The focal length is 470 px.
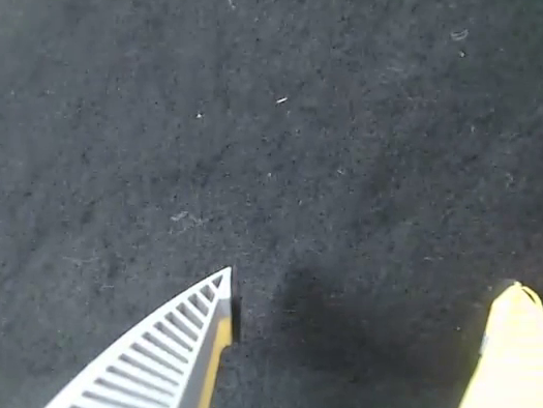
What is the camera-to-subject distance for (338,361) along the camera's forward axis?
131mm

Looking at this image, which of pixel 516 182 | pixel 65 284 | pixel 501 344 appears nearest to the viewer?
pixel 501 344

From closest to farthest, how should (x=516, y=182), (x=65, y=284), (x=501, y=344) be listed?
(x=501, y=344) < (x=516, y=182) < (x=65, y=284)

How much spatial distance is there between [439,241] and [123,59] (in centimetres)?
11.3

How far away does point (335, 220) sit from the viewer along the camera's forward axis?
0.135 meters

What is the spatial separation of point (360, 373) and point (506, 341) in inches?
1.66

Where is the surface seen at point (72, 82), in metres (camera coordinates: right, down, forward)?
(-0.066, -0.041, 0.157)

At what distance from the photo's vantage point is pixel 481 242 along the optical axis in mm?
128

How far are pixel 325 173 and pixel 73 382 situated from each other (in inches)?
3.32

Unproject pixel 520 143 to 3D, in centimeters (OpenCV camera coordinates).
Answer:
(6.7, -1.6, 12.8)

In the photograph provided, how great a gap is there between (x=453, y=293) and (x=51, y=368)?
4.85 inches

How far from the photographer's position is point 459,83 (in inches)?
5.23

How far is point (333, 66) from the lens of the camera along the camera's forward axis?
0.140m

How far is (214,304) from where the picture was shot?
0.358ft

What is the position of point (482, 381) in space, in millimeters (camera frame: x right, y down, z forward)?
(41, 34, 92)

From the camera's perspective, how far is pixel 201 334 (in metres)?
0.100

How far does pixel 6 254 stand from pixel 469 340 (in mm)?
144

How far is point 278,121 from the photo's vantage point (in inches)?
5.59

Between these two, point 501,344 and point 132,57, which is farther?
point 132,57

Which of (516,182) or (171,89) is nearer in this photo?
(516,182)

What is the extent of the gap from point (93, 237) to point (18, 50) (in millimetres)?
72

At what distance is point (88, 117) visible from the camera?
0.154 meters
